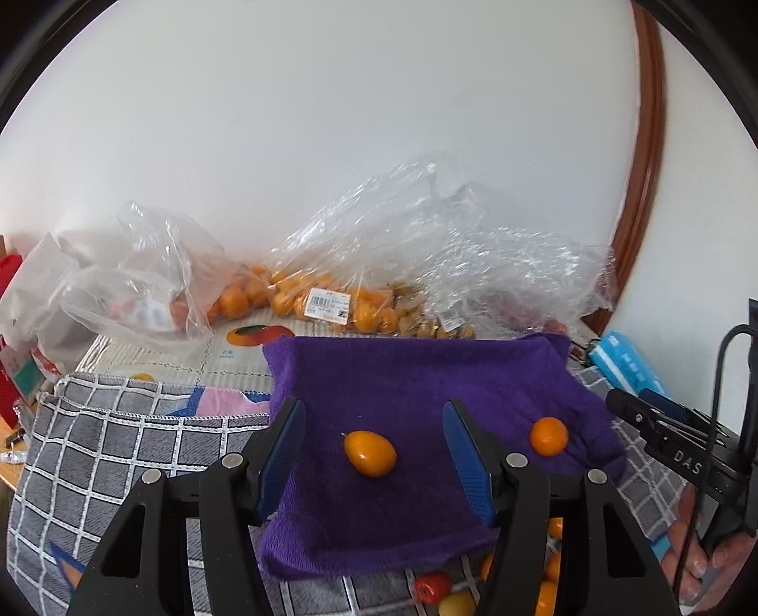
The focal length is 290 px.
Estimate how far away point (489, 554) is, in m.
0.152
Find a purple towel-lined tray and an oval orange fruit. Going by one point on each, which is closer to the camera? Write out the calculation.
Purple towel-lined tray: at (427, 379), depth ≈ 30.1 cm
Oval orange fruit: at (370, 453), depth ≈ 19.2 cm
Comparison: 19.2 < 30.1
Closer: oval orange fruit
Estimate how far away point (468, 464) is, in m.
0.080
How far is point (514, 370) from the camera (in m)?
0.332
